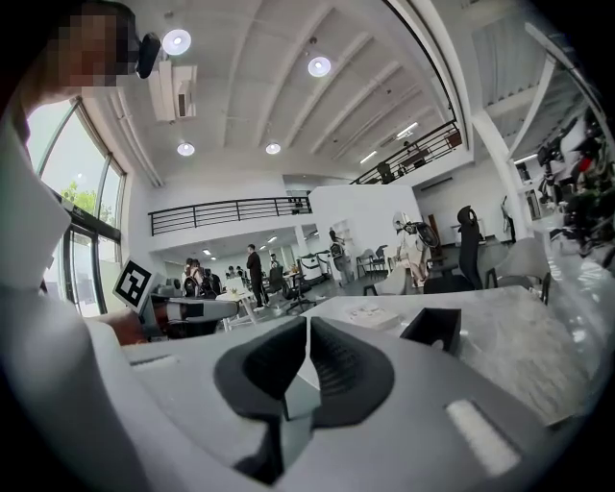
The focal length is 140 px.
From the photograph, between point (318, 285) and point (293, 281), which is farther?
point (318, 285)

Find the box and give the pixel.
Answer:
[444,330]

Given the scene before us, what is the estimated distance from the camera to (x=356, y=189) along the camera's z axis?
169.55 inches

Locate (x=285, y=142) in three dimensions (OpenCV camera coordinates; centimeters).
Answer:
(-101.2, -470.7, 579.8)

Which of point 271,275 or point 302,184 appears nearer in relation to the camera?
point 271,275

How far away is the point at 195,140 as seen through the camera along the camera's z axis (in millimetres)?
3848

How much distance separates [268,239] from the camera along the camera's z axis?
606.5cm

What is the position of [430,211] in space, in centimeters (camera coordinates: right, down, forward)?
(429.5, -116.4, 410.0)

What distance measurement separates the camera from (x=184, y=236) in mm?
3908

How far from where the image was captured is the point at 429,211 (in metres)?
4.157

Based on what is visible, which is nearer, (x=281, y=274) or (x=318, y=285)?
(x=281, y=274)

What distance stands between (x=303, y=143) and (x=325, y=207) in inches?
141.42

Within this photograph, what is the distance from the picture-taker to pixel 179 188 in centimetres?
397.6

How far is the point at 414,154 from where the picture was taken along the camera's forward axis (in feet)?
12.793

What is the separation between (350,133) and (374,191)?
4.265 meters

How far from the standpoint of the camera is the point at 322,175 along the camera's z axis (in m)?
7.018

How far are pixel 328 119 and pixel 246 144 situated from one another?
12.021ft

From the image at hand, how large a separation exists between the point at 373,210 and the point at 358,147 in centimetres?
524.5
